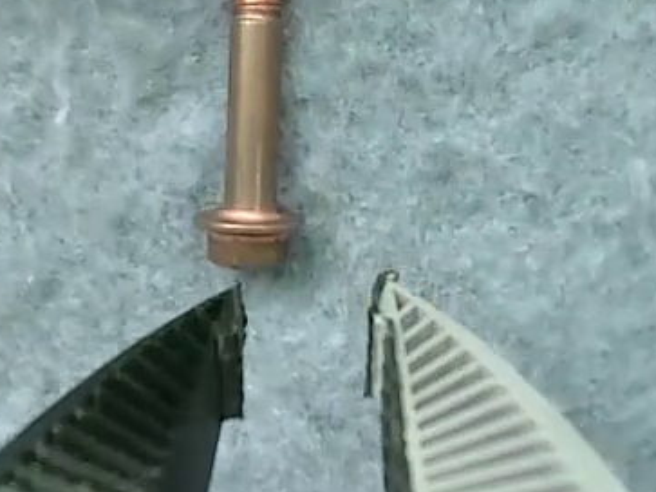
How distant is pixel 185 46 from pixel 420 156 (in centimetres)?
5.0

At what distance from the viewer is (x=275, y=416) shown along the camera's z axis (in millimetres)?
171

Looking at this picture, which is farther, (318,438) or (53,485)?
(318,438)

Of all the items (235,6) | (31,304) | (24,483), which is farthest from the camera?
(31,304)

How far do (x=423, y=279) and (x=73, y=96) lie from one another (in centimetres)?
7.8

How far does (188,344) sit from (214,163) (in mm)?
52

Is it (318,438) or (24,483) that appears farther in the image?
(318,438)

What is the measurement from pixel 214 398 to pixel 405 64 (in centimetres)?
7.3

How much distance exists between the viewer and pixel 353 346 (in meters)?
0.17

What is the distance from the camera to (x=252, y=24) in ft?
0.47

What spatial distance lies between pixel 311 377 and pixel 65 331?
5.1cm

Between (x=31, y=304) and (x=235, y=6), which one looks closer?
(x=235, y=6)

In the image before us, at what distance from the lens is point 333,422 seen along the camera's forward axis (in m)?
0.17

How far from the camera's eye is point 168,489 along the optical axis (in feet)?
0.31

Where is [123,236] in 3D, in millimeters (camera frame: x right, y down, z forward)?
(-41, -2, 163)

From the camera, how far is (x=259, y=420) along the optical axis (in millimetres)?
172

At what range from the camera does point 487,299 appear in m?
0.16

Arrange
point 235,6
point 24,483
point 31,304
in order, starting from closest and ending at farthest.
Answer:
point 24,483
point 235,6
point 31,304

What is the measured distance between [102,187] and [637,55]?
10.5 cm

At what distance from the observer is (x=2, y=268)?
16.5cm

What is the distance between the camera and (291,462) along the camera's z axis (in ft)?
0.57

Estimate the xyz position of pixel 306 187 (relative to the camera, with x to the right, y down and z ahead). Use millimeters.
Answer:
(-4, -12, 159)

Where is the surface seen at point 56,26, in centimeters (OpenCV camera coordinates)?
(-5.3, -4.2, 15.3)
